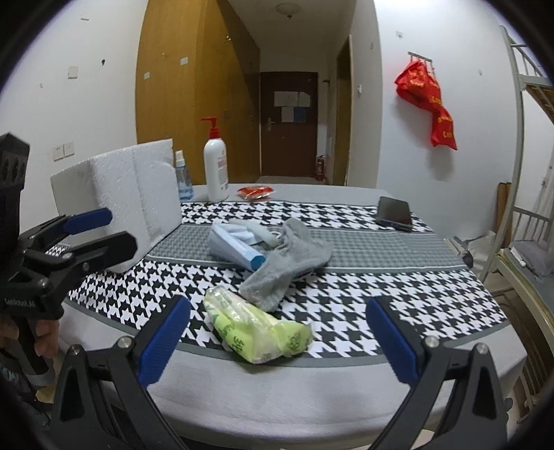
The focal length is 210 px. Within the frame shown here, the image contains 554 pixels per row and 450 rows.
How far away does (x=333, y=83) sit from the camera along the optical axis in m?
2.470

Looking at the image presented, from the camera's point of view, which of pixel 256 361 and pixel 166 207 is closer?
pixel 256 361

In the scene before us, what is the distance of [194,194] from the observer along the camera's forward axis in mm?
546

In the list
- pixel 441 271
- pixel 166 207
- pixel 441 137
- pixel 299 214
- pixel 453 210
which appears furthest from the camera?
pixel 453 210

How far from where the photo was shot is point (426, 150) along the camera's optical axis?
110.3 centimetres

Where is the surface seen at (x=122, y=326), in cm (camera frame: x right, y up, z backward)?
(-16.1, -9.4, -16.2)

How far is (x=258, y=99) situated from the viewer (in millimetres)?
3159

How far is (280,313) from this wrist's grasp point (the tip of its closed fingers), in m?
0.077

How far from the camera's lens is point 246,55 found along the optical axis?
2.103 metres

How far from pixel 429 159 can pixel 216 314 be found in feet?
5.222

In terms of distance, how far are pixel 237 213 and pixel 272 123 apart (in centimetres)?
365.8

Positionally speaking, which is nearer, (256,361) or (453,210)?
(256,361)

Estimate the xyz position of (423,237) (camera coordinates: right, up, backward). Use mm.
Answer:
(272, -3, -326)

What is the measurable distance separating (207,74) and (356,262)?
182.0cm

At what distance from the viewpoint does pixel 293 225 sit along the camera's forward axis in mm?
299

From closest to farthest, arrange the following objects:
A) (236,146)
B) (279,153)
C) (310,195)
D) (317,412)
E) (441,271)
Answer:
(317,412) < (441,271) < (310,195) < (236,146) < (279,153)

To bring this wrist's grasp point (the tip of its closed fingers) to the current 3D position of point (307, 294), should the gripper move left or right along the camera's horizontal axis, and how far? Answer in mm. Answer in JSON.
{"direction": "right", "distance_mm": 32}

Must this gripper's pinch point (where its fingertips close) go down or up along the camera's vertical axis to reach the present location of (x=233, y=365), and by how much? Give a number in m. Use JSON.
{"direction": "down", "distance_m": 0.067}

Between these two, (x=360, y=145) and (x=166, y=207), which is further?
(x=360, y=145)

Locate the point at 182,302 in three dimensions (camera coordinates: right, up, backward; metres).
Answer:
(-0.049, -0.034, -0.099)

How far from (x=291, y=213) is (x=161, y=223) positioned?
0.241m

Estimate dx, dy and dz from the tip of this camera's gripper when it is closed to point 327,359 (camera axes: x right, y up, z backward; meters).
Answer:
(0.040, -0.064, -0.019)

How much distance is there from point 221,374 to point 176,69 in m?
1.791

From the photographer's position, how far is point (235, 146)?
7.626ft

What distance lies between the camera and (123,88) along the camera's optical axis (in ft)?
3.295

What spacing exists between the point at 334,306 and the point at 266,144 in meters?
3.906

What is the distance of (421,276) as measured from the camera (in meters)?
0.232
